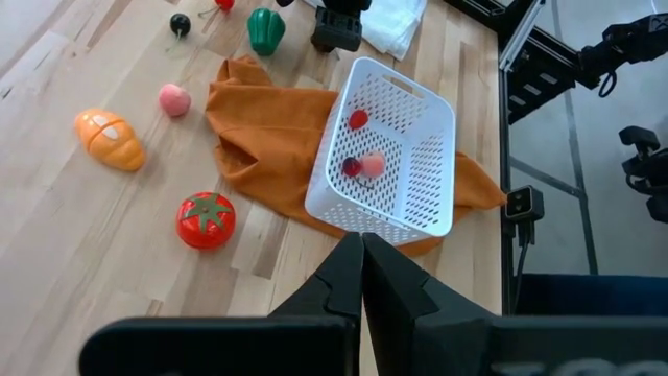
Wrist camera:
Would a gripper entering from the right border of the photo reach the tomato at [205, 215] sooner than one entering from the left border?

no

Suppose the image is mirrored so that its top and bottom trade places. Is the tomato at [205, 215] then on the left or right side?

left

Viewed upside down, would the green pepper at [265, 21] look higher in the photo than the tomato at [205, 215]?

no

